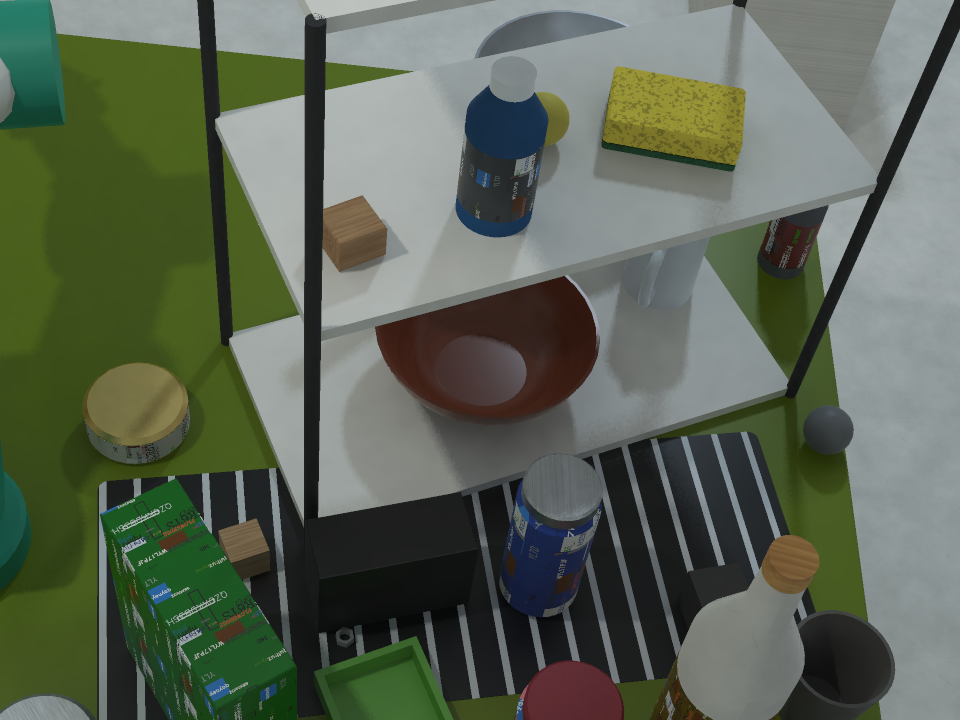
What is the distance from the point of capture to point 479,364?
1274mm

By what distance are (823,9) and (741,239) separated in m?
0.957

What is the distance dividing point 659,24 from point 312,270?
443 mm

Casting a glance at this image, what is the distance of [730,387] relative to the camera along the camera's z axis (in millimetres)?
1291

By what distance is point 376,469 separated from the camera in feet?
3.939

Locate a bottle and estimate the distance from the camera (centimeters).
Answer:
[502,151], 95.7 centimeters

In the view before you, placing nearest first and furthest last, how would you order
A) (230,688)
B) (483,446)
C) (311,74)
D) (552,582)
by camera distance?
(311,74), (230,688), (552,582), (483,446)

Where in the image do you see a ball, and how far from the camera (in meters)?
[828,430], 1.238 meters

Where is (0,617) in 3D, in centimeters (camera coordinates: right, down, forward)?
(-36.4, 19.5, 109.9)

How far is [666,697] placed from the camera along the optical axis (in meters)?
0.987

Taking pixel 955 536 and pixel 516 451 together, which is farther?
pixel 955 536

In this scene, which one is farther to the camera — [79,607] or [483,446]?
[483,446]

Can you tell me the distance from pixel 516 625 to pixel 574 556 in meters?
0.100

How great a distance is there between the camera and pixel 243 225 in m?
1.369

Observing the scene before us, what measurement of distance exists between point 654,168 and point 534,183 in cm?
12.6

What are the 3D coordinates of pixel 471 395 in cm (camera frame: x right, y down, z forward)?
(-0.7, 3.1, 125.2)

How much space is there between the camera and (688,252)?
4.203ft

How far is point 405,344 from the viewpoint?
1259 mm

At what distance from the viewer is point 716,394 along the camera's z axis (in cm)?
128.4
